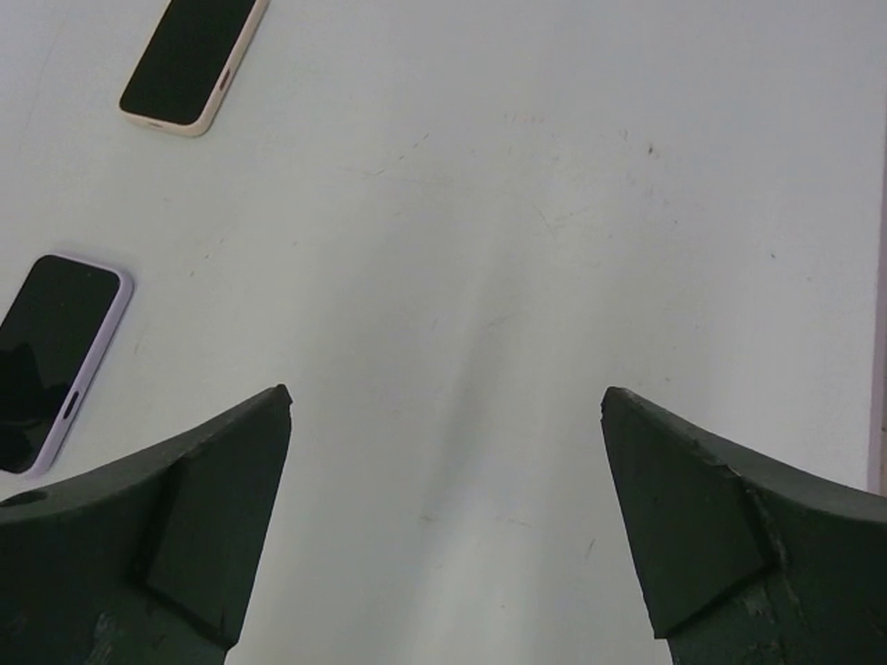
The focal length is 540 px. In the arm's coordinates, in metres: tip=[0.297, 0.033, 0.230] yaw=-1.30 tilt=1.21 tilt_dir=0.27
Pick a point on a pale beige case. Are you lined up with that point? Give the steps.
Pale beige case: pixel (186, 130)
Going straight down, the gripper lands at: (455, 464)
Error right in the picture ≈ -0.203 m
Error up in the picture ≈ 0.247 m
Picture right, in the arm's axes = (cos(yaw), sin(yaw)) = (cos(-1.30), sin(-1.30)) = (0.267, -0.964)
Picture up, in the arm's axes = (-sin(yaw), cos(yaw)) = (0.964, 0.267)
Move = error right × picture right + error up × picture up = -0.203 × (0.267, -0.964) + 0.247 × (0.964, 0.267) = (0.184, 0.262) m
New position = tip + move = (0.297, 0.033) + (0.184, 0.262) = (0.481, 0.295) m
Length of the move = √(0.184² + 0.262²) = 0.320 m
Lined up (within 0.02 m)? 0.320 ≥ 0.02, so no
